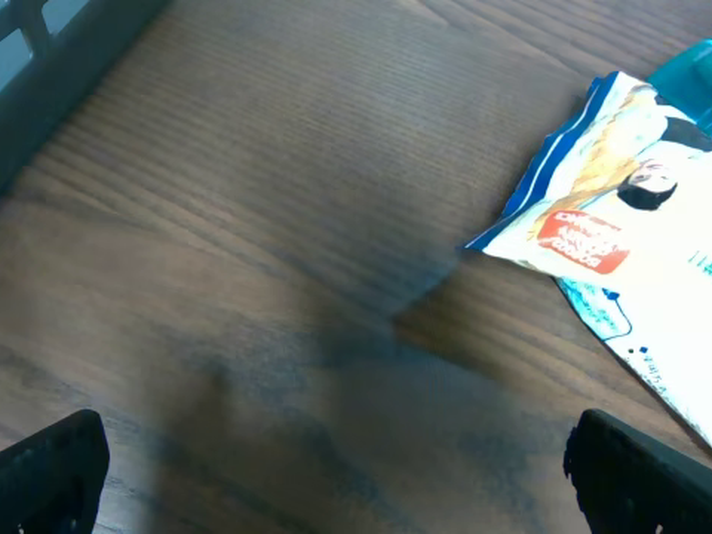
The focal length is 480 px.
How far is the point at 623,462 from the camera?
0.08 meters

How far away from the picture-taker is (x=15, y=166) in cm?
18.0

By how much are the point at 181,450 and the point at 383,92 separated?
17.9 cm

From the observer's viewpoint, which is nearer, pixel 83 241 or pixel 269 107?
pixel 83 241

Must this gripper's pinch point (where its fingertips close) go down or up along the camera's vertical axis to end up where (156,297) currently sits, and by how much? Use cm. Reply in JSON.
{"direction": "up", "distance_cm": 2.3}

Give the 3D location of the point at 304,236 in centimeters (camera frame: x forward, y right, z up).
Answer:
(19.5, -2.1, 1.2)

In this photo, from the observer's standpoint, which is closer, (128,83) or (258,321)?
(258,321)

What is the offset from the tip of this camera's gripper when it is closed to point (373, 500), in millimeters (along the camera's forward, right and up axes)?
(65, 11, -44)

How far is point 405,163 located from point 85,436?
16.9 centimetres

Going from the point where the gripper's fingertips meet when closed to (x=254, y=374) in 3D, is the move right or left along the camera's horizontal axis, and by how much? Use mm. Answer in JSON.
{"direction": "left", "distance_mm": 31}

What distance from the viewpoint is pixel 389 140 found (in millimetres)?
223

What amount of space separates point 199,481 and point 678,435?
7.01 inches

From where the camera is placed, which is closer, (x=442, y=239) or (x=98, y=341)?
(x=98, y=341)

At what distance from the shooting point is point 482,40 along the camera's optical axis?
262 mm

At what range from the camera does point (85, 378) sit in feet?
0.52

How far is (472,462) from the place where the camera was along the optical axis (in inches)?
6.73

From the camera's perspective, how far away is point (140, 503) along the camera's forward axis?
0.484 ft

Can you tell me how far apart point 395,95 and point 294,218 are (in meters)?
0.09

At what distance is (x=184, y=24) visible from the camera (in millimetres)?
230

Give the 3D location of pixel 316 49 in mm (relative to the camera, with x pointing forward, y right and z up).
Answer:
(238, -20, 108)

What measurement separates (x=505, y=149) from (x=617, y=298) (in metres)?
0.09

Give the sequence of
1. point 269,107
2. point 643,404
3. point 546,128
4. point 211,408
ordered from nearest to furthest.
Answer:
point 211,408
point 643,404
point 269,107
point 546,128

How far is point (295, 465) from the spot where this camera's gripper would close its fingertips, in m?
0.07

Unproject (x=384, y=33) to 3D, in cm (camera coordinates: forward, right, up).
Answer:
(25.1, 1.5, 12.2)

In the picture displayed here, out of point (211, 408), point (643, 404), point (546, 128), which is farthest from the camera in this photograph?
point (546, 128)

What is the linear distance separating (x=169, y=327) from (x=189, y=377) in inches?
0.78

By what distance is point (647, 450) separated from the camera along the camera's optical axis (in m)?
0.07
